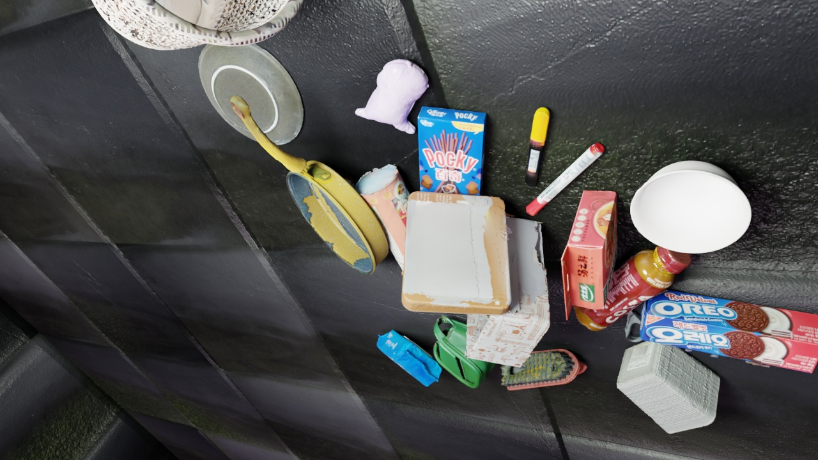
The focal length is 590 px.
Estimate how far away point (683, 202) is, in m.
0.624
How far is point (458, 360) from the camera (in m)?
1.019
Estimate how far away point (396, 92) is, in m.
0.723
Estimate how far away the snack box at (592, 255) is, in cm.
73.5
